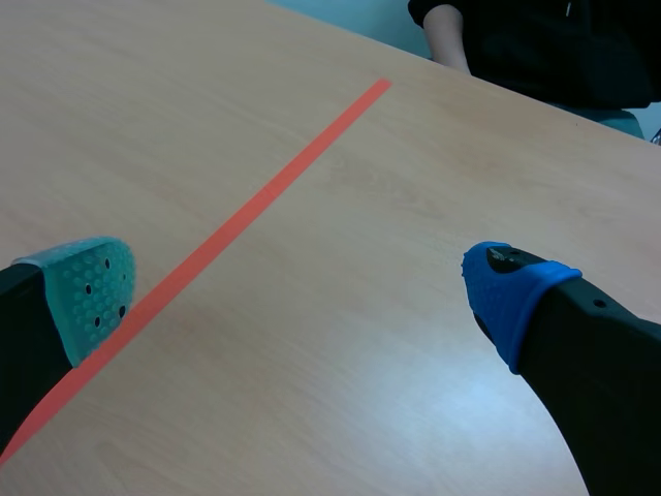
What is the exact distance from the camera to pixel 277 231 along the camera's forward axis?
15.05 inches

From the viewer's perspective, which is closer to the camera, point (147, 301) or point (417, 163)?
point (147, 301)

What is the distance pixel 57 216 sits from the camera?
372mm

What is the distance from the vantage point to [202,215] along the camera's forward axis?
1.271ft

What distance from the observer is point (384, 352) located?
31.9cm

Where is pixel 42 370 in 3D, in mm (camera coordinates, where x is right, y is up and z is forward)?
(-63, -26, 85)

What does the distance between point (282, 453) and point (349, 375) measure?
0.071 m

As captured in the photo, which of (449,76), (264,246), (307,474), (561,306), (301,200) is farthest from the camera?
(449,76)

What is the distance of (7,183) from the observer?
392mm

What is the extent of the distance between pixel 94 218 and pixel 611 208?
53.7cm

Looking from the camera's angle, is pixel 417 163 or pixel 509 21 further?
pixel 509 21

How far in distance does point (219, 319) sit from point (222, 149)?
209mm

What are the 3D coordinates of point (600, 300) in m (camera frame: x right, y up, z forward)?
(0.055, -0.011, 0.083)

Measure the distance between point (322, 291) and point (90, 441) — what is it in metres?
0.195

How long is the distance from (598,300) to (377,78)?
0.539 meters

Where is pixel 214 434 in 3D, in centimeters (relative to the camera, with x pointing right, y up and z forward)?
(-8.3, -12.8, 27.2)

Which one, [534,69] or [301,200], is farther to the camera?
[534,69]

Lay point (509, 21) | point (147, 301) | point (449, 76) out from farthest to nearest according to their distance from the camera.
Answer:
1. point (509, 21)
2. point (449, 76)
3. point (147, 301)

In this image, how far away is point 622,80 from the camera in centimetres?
69.8

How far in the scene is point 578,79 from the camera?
2.306ft

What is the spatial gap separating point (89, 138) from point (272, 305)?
0.294m

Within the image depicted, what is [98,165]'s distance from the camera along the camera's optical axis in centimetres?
41.6

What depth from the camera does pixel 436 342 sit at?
0.328m
